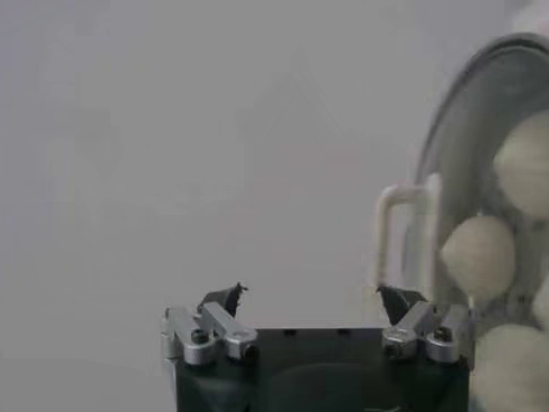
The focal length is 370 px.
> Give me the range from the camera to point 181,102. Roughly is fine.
57 cm.
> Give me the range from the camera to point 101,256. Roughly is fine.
57 cm.
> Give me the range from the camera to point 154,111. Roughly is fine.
57 cm.
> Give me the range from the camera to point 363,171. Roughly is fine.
57 cm.
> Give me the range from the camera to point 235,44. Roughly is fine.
57 cm.
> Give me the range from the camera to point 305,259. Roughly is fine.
57 cm.
